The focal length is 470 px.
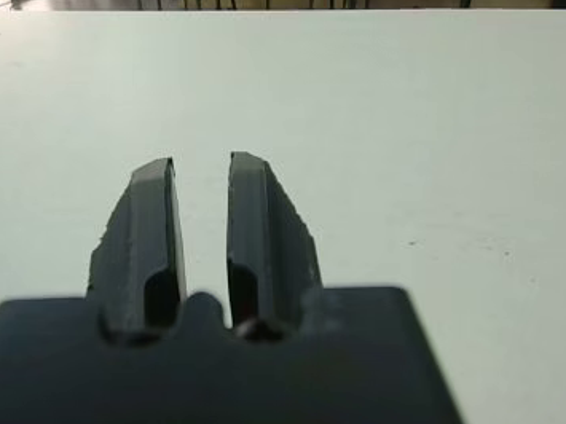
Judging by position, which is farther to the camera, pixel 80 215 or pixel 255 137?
pixel 255 137

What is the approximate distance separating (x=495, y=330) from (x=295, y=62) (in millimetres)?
334

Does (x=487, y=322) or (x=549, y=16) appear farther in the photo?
(x=549, y=16)

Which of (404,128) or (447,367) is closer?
(447,367)

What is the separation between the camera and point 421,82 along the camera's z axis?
43.9 cm

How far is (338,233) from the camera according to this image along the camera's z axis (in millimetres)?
284

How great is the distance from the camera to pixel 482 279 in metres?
0.256

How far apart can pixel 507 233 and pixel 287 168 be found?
138mm

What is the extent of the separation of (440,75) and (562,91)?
93 mm

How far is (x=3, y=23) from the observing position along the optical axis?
2.177ft

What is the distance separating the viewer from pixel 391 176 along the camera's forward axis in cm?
32.8

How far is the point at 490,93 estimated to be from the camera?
0.417 metres

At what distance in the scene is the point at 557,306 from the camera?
243 millimetres

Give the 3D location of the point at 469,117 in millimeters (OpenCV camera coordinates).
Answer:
(143, -74, 388)

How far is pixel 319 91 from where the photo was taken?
1.421ft

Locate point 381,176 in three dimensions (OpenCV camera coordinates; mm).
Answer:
(65, -24, 328)

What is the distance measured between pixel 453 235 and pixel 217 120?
0.210 m

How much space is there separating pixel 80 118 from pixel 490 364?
14.40 inches

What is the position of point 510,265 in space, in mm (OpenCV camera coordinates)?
(116, 27, 265)

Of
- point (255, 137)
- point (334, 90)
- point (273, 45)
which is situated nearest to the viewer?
point (255, 137)

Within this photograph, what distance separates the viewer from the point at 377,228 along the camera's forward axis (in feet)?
0.940

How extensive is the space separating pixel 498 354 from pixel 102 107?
0.370m

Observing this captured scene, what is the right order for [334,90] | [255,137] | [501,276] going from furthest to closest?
[334,90] → [255,137] → [501,276]
